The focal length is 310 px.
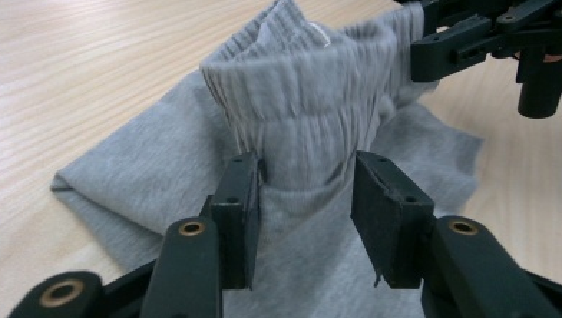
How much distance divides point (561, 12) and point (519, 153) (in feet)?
0.55

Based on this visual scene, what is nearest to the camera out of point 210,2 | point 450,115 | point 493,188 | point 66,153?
point 66,153

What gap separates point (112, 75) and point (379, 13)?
36.0 cm

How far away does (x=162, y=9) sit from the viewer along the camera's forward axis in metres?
0.30

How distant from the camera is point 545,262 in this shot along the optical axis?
208 millimetres

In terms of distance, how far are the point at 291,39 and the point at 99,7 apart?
22.2cm

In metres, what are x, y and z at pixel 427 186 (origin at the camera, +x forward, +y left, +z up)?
(0.225, -0.107, -0.020)

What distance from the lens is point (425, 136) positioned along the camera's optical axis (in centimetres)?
25.3

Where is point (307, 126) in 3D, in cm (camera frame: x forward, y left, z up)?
(12.6, -1.1, 1.3)

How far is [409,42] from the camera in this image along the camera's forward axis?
17.9 centimetres

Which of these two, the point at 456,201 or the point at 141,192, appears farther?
the point at 456,201

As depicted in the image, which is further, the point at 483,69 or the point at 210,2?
the point at 483,69

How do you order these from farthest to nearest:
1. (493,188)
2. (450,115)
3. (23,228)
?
1. (450,115)
2. (493,188)
3. (23,228)

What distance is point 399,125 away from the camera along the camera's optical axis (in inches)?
10.06

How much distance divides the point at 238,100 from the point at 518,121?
0.34m

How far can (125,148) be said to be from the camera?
7.14 inches

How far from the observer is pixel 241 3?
0.35 metres

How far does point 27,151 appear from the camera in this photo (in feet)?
0.57

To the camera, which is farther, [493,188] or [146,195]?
[493,188]

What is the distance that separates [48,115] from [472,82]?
0.41 m

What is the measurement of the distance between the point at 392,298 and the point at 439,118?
0.19 m

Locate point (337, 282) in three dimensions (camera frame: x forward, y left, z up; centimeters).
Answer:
(16.4, -3.0, -6.5)

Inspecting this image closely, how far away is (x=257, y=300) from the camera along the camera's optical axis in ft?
0.49
